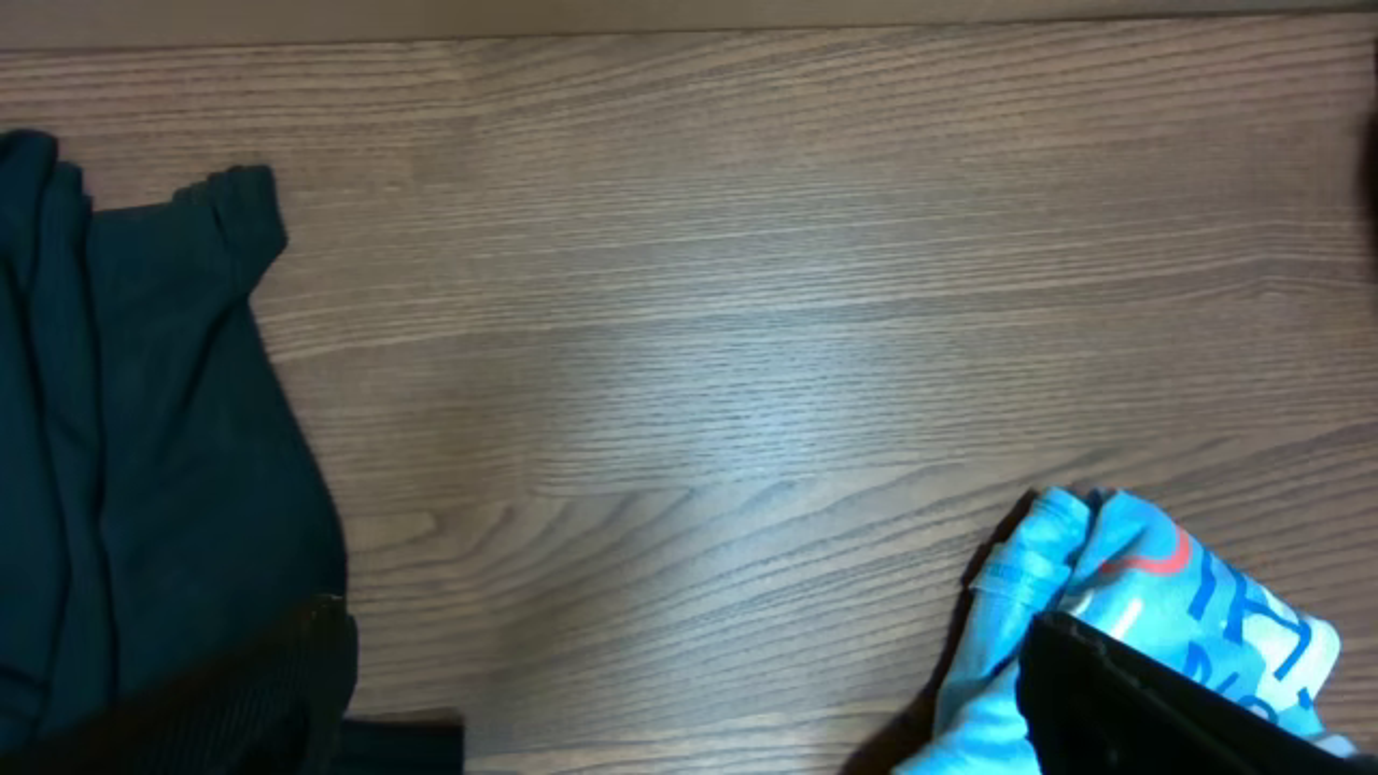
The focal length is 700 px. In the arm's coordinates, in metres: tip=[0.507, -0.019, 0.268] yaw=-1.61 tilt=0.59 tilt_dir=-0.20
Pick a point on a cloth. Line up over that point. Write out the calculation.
Cloth: at (1099, 560)
Going straight down, the gripper lands at: (633, 519)
Gap right in the picture ≈ 0.236 m
Gap up in the picture ≈ -0.019 m
Picture right, in the arm's axes = (cos(yaw), sin(yaw)) = (cos(-1.61), sin(-1.61)) = (-0.039, -0.999)
Picture up, in the arm's axes = (-sin(yaw), cos(yaw)) = (0.999, -0.039)
Move = gap right * picture right + gap up * picture up = 0.236 * (-0.039, -0.999) + (-0.019) * (0.999, -0.039) = (-0.028, -0.235) m
Target = tip + move = (0.507, -0.019) + (-0.028, -0.235) = (0.479, -0.254) m
Length of the move = sqrt((-0.028)^2 + (-0.235)^2) = 0.237 m
Already lined up (within 0.02 m)? 0.237 >= 0.02, so no
